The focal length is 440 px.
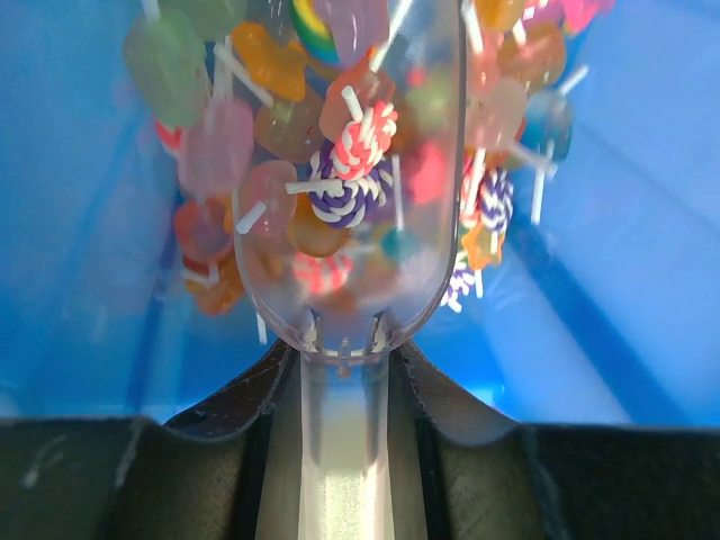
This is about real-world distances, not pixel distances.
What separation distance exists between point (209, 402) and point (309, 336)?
0.133ft

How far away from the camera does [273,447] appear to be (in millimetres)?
79

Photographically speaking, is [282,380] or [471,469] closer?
[471,469]

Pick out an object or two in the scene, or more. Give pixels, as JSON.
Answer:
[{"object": "clear scoop", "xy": [338, 321]}, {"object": "candies", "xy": [354, 146]}]

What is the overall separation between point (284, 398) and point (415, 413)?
28mm

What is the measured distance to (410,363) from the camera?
0.105 metres

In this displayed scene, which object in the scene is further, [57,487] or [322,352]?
[322,352]

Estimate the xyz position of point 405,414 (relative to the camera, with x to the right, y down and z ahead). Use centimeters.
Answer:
(0.9, 2.7, 8.5)

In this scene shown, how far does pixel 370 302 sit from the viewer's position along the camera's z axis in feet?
0.406

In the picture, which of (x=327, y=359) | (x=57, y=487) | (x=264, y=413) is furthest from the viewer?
(x=327, y=359)

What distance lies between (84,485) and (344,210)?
0.100m

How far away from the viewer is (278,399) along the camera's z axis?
8.5 cm

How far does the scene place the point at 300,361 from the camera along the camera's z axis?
114 millimetres

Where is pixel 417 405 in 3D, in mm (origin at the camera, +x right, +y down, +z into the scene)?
(11, 24, 82)

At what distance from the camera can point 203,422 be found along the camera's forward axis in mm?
71

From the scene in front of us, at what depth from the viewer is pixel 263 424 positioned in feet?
0.238

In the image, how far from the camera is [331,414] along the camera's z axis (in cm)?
11.9

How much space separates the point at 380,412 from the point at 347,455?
1.5cm
